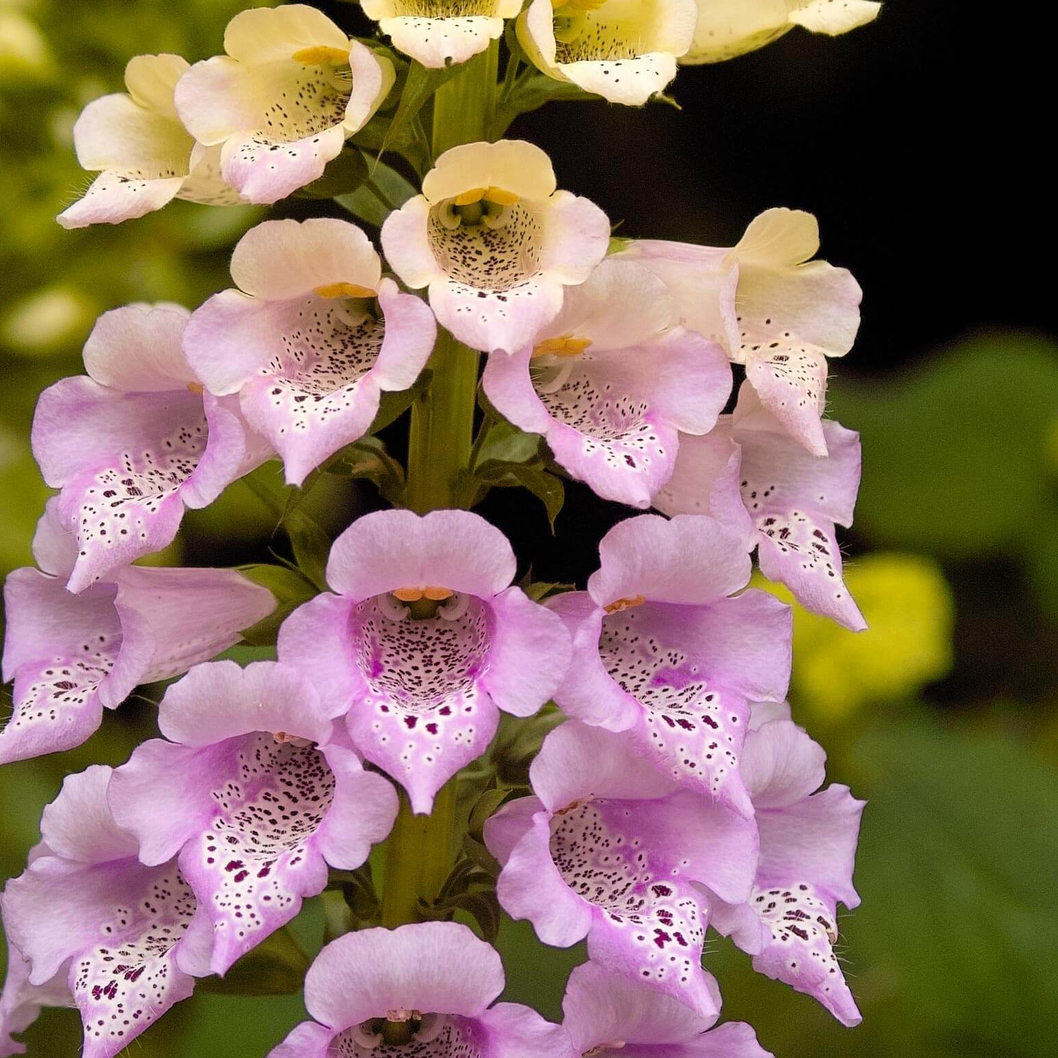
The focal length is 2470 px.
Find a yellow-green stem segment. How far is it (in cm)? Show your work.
Position in the image: (441, 487)
Endpoints: (415, 915), (494, 40)
Apparent size = sqrt((494 - 415)^2 + (915 - 40)^2) = 879 px
Actual size ≈ 10.4 cm
Distance = focal length * actual size / apparent size = 2470 * 10.4 / 879 = 29.2 cm
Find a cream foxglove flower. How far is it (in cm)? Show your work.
Position in the image: (768, 310)
Endpoints: (677, 241), (827, 449)
Apparent size = sqrt((827 - 677)^2 + (449 - 241)^2) = 256 px
Actual size ≈ 3.0 cm
Distance = focal length * actual size / apparent size = 2470 * 3.0 / 256 = 28.9 cm
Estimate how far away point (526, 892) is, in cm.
26.9
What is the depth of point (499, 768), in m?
0.301
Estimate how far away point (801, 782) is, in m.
0.299
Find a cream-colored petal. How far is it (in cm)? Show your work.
Position in the image: (304, 258)
Endpoints: (232, 262), (378, 256)
Apparent size = sqrt((378 - 232)^2 + (262 - 256)^2) = 146 px
Actual size ≈ 1.7 cm
Distance = focal length * actual size / apparent size = 2470 * 1.7 / 146 = 28.8 cm
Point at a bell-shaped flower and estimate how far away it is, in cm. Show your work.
Position in the image: (89, 935)
Endpoints: (18, 1054), (110, 769)
Apparent size = sqrt((110 - 18)^2 + (1054 - 769)^2) = 299 px
Actual size ≈ 3.6 cm
Distance = focal length * actual size / apparent size = 2470 * 3.6 / 299 = 29.7 cm
